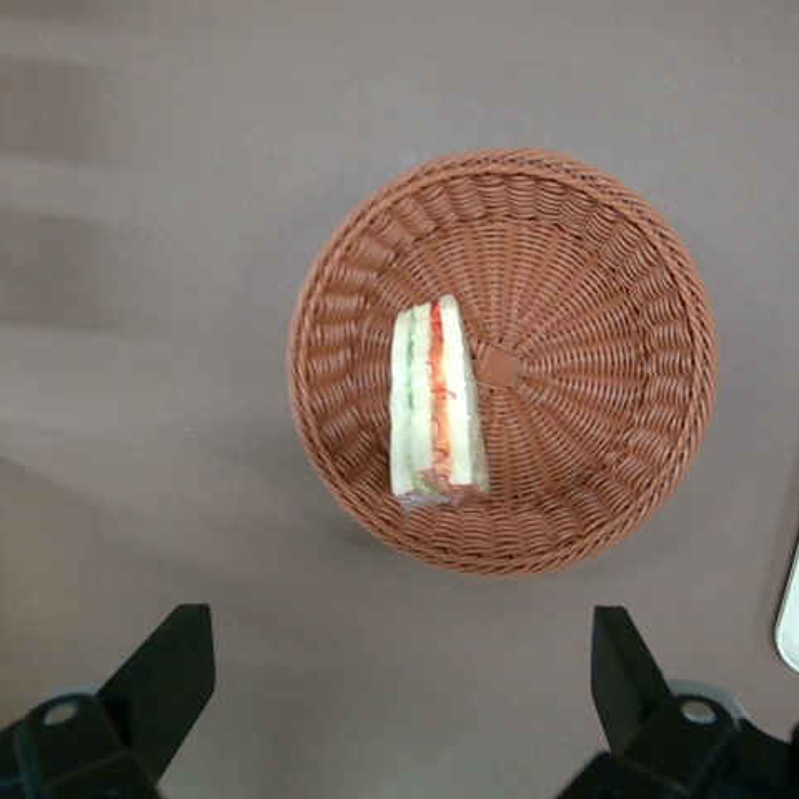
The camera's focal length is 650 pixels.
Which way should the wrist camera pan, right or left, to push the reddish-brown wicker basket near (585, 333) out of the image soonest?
Left.
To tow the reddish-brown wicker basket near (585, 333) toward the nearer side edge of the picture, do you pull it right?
Yes.
